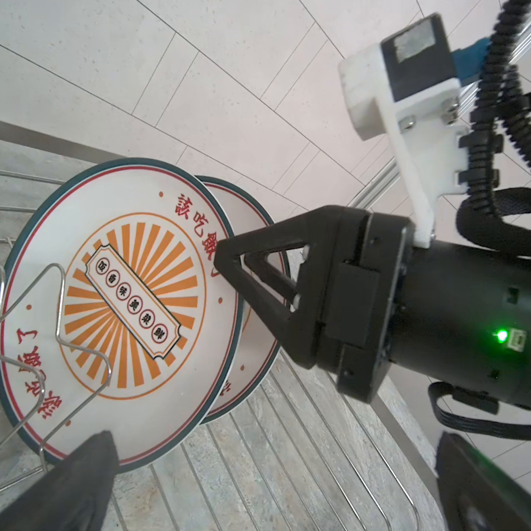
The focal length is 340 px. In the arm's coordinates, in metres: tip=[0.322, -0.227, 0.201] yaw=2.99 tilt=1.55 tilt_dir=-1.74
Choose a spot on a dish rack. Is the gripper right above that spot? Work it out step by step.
Dish rack: pixel (302, 467)
Spot straight below the gripper: below the picture
Error right in the picture ≈ 0.200 m
Error up in the picture ≈ 0.165 m
Picture right, in the arm's axes = (cos(yaw), sin(yaw)) = (cos(2.99), sin(2.99)) = (-0.989, 0.151)
Picture up, in the arm's axes = (-sin(yaw), cos(yaw)) = (-0.151, -0.989)
Move = error right × picture right + error up × picture up = 0.200 × (-0.989, 0.151) + 0.165 × (-0.151, -0.989) = (-0.223, -0.133) m
New position = tip + move = (0.322, -0.227) + (-0.223, -0.133) = (0.099, -0.360) m
Distance to move = √((-0.223)² + (-0.133)²) = 0.260 m
Lined up (within 0.02 m)? 0.260 ≥ 0.02, so no
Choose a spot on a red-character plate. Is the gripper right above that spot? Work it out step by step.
Red-character plate: pixel (130, 225)
Spot straight below the gripper: below the picture
Error right in the picture ≈ -0.073 m
Error up in the picture ≈ 0.153 m
Picture right, in the arm's axes = (cos(yaw), sin(yaw)) = (cos(2.99), sin(2.99)) = (-0.989, 0.151)
Picture up, in the arm's axes = (-sin(yaw), cos(yaw)) = (-0.151, -0.989)
Move = error right × picture right + error up × picture up = -0.073 × (-0.989, 0.151) + 0.153 × (-0.151, -0.989) = (0.049, -0.162) m
New position = tip + move = (0.322, -0.227) + (0.049, -0.162) = (0.371, -0.389) m
Distance to move = √(0.049² + (-0.162)²) = 0.169 m
Lined up (within 0.02 m)? 0.169 ≥ 0.02, so no
